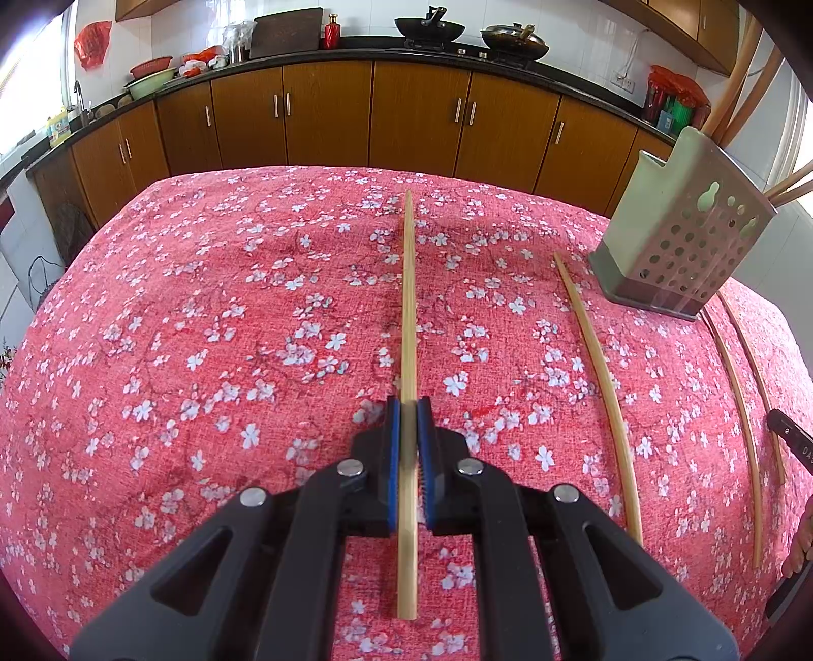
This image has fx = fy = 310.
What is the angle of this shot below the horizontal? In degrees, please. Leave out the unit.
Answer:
51
